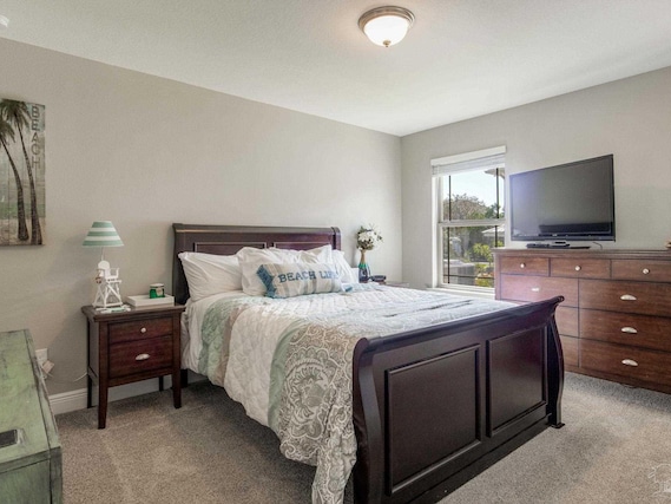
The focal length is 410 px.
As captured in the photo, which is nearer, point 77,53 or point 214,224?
point 77,53

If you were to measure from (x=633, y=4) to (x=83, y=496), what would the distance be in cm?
375

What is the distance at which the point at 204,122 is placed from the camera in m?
3.44

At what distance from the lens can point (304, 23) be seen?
2413 millimetres

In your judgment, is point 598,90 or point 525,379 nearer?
point 525,379

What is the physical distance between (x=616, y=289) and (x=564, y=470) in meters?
1.42

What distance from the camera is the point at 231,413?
2741 mm

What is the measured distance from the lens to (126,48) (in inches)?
108

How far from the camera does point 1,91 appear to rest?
8.57 feet

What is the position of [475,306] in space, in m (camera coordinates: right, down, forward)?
(0.82, 0.32, 2.37)

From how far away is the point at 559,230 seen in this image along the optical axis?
340 cm

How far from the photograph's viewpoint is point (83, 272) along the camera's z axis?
114 inches

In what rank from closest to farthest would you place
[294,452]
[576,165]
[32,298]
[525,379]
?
[294,452]
[525,379]
[32,298]
[576,165]

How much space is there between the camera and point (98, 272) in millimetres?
2888

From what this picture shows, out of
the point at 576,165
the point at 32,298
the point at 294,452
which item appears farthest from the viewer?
the point at 576,165

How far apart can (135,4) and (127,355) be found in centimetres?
209

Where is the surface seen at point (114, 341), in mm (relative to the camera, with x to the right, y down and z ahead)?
(-1408, 573, 2600)

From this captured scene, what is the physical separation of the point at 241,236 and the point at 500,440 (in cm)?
251

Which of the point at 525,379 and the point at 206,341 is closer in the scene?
the point at 525,379

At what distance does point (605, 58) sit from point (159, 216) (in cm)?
352

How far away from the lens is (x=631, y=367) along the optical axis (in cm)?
275

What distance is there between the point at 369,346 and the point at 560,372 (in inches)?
62.5

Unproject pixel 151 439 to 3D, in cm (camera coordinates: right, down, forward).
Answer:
(-109, 111, 241)
